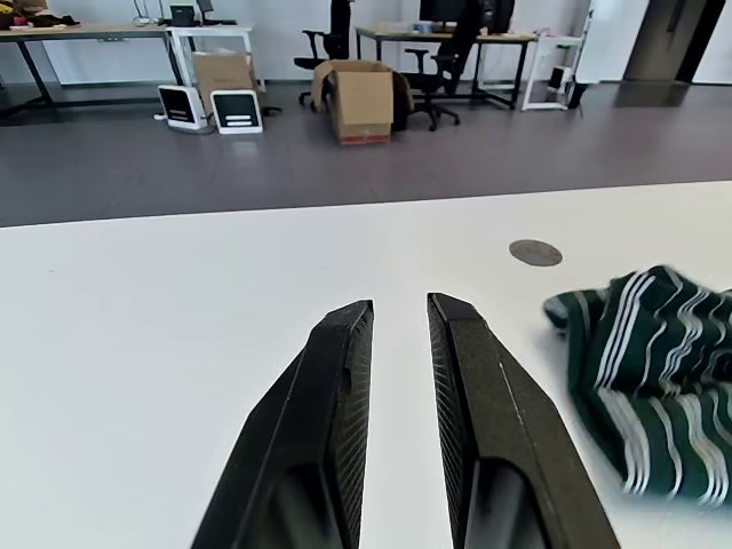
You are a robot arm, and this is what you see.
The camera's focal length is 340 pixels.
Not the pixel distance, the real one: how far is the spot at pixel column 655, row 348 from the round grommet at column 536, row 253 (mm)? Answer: 165
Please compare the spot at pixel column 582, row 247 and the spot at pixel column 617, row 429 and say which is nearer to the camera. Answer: spot at pixel column 617, row 429
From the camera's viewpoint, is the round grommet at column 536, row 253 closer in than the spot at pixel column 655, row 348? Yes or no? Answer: no
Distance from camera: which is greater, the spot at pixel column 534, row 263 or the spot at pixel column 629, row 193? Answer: spot at pixel column 629, row 193
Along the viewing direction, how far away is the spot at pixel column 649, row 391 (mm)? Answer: 214
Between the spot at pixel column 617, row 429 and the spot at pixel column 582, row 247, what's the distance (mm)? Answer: 239
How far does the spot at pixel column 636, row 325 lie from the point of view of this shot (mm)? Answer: 224
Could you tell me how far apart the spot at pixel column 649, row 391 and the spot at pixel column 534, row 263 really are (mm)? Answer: 165
